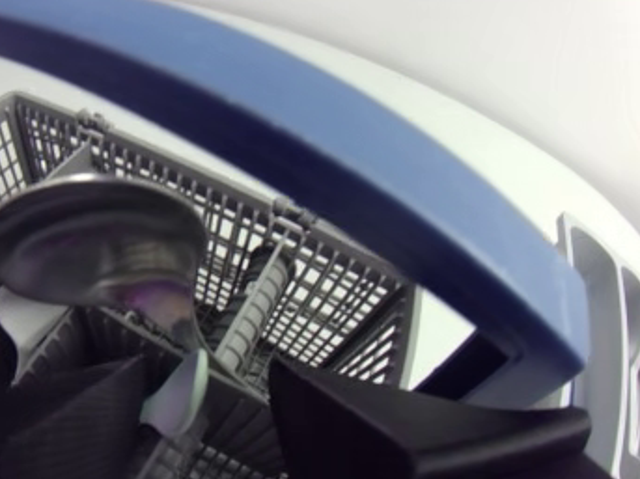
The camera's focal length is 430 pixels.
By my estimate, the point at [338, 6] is 51.4 centimetres from the camera.
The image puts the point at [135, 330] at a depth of 11.9 centimetres.
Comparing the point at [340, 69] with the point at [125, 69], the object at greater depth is the point at [340, 69].
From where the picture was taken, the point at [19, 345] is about 11.6 centimetres away.
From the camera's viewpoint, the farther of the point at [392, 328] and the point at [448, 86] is the point at [448, 86].
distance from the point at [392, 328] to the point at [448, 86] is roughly 49.7 centimetres
